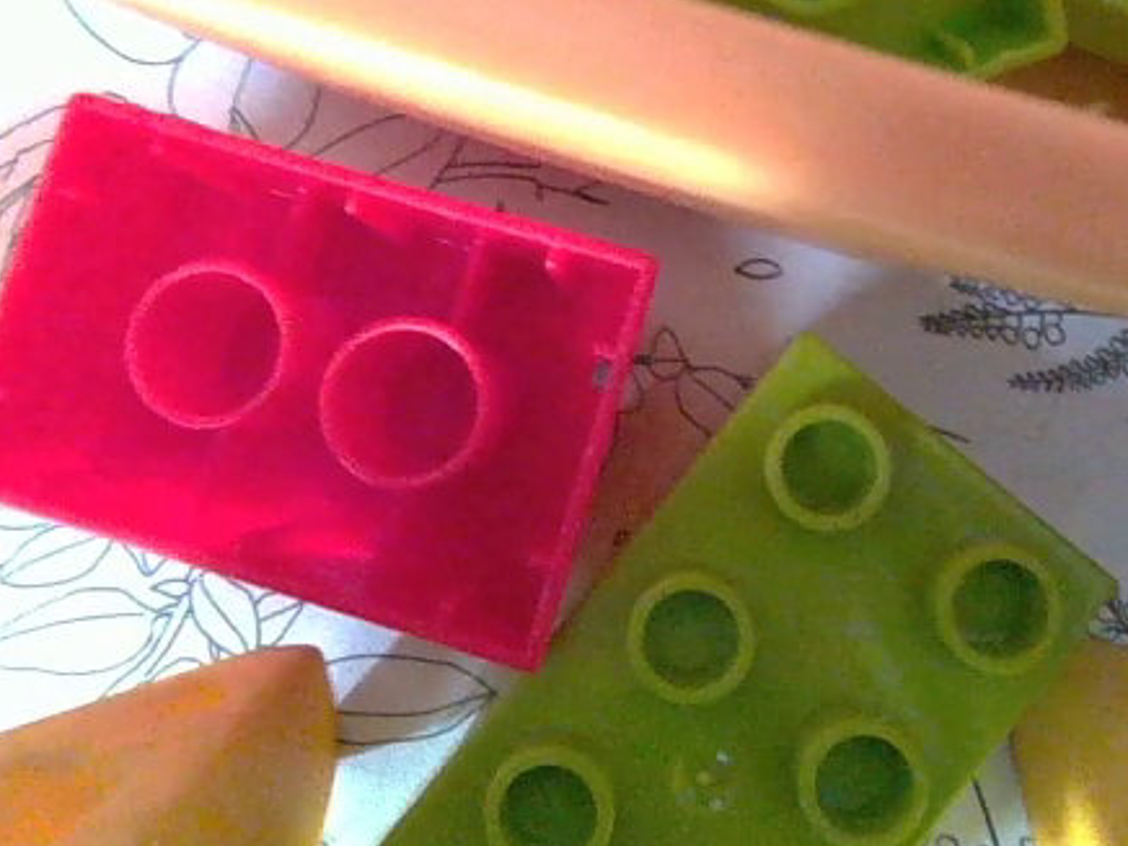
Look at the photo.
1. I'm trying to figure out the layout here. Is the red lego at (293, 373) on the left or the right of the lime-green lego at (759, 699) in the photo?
left
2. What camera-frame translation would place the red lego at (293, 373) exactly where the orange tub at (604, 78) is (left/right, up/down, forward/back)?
right 0.026 m, then up 0.013 m, then back 0.043 m
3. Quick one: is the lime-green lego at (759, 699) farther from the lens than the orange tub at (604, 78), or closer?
farther
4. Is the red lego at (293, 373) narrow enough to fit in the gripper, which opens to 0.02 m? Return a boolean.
false
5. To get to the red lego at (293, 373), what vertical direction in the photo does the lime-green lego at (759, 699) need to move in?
up
